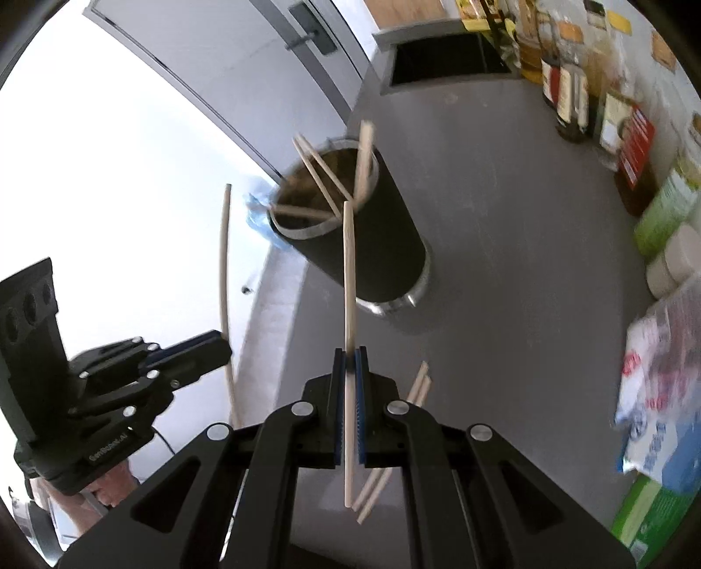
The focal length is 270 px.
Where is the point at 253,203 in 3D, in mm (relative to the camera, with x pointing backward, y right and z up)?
(-1418, -538, 500)

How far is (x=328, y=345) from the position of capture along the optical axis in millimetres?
337

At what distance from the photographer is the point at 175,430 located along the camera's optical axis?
1078 millimetres

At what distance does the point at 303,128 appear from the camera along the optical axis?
1.24m

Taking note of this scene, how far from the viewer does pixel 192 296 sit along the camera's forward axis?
1.26 meters

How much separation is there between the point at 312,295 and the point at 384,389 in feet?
0.96

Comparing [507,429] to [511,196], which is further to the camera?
[511,196]

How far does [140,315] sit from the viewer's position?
992mm

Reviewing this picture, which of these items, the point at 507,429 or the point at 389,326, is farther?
the point at 389,326

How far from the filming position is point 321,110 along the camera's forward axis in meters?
1.11

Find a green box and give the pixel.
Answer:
[649, 512]

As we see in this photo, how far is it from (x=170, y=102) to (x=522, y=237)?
163.0 cm

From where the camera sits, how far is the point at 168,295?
1.13 m

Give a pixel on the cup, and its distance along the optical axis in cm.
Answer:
(373, 245), 21.1 cm

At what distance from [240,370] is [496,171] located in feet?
5.48

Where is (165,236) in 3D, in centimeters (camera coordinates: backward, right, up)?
(-109.1, -90.1, 27.0)

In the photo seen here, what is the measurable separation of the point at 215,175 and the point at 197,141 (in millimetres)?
243

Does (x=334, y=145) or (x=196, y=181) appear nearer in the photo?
(x=334, y=145)

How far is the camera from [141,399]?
0.09 meters
